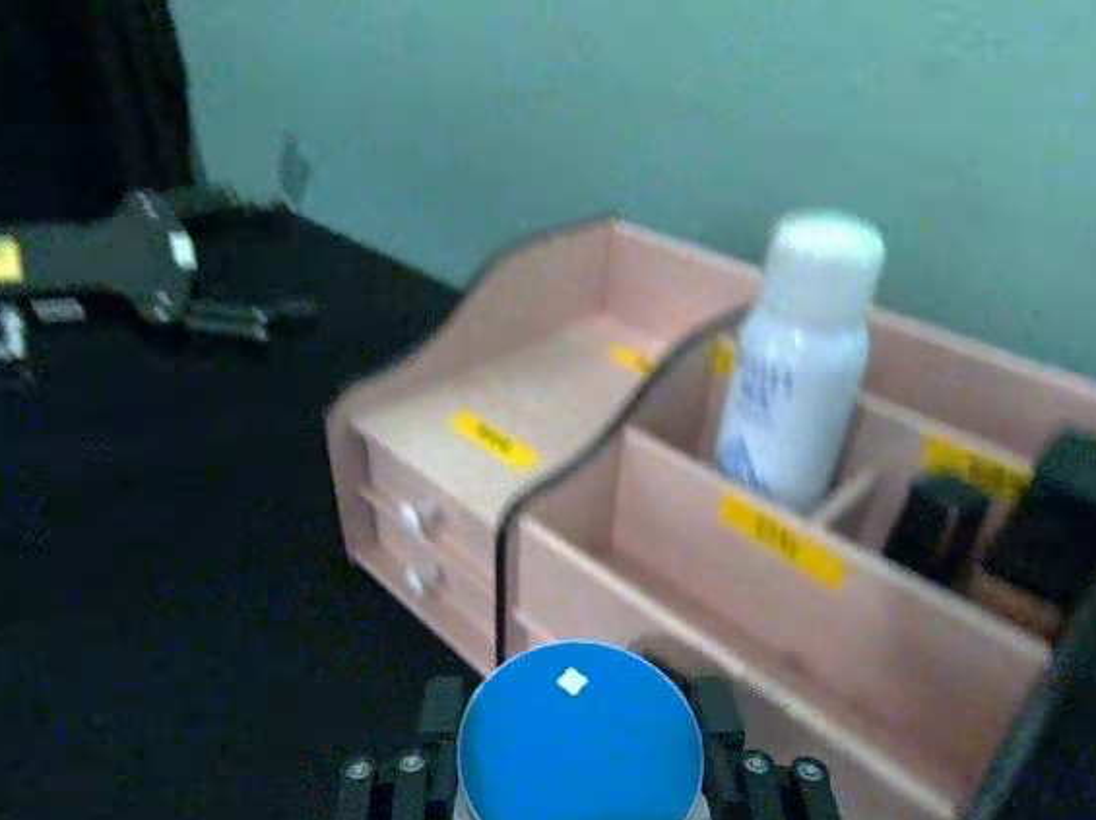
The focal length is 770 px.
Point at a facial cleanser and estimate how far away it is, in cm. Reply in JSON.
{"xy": [800, 357], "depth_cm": 24.9}
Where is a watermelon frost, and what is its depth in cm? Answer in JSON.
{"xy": [580, 755], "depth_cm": 14.6}
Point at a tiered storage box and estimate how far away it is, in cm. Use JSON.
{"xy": [567, 386], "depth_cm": 37.5}
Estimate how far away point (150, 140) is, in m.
0.891
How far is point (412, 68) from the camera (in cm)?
61.0
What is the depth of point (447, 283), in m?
0.683
